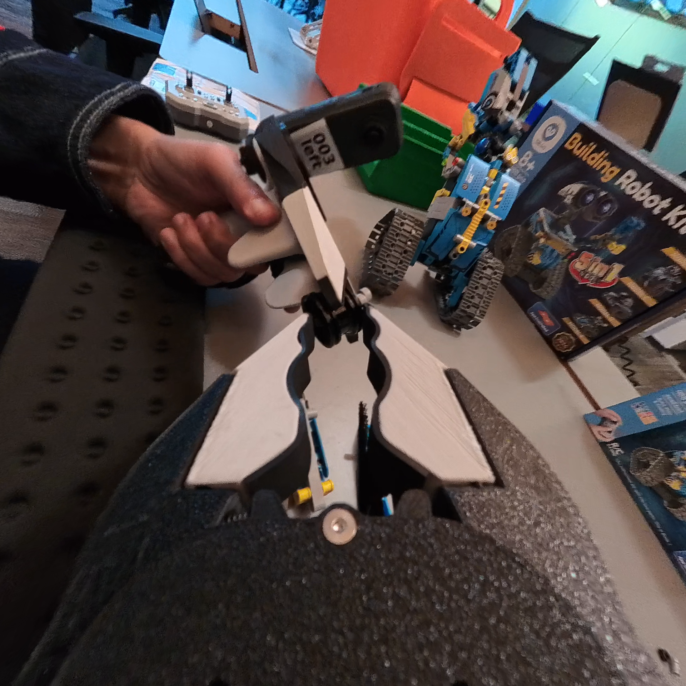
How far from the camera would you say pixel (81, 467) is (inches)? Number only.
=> 5.5
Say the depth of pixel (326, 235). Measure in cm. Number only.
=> 14.4
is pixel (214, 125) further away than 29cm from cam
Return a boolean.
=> true
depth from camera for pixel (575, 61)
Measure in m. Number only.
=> 0.890
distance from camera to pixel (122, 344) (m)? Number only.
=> 0.180
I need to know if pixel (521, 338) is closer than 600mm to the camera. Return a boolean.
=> true
